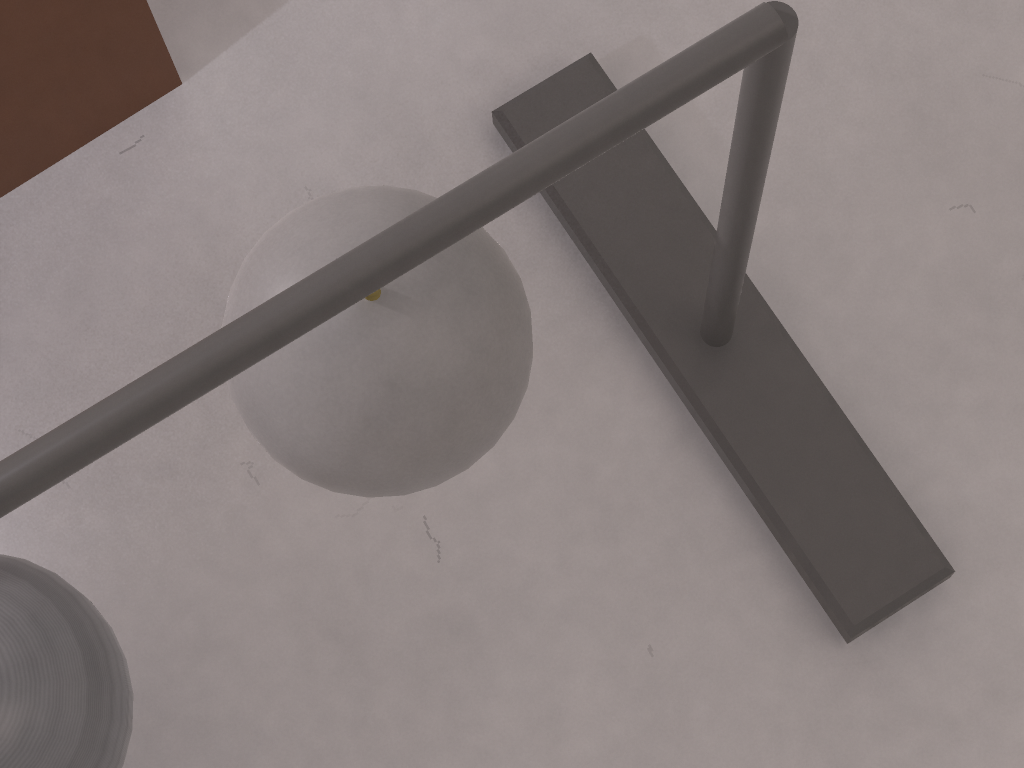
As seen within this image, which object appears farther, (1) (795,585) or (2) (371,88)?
(2) (371,88)

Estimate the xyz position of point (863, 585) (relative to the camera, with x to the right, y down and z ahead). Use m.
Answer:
(0.083, 0.048, 0.532)

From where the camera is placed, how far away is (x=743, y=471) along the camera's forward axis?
54.2 cm

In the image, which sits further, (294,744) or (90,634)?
(294,744)

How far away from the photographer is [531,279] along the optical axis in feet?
1.86

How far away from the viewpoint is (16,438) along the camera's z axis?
1.841 feet

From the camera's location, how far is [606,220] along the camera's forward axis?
55.9cm

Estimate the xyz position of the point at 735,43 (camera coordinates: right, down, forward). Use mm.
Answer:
(37, -57, 375)

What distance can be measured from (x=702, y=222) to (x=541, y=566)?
94mm

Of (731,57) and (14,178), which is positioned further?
(14,178)

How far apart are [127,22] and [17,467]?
8.22 inches

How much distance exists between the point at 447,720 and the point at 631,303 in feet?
0.36

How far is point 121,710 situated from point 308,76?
7.71 inches

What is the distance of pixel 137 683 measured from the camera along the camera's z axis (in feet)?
1.78

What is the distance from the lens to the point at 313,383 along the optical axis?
384 millimetres

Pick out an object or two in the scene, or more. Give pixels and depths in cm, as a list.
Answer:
- ball (385, 357): 38.1 cm

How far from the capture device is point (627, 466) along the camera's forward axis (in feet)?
1.82

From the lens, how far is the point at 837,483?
539 millimetres
